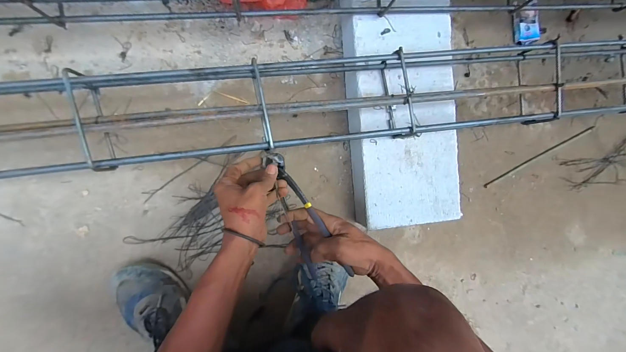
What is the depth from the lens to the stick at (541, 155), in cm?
66.0
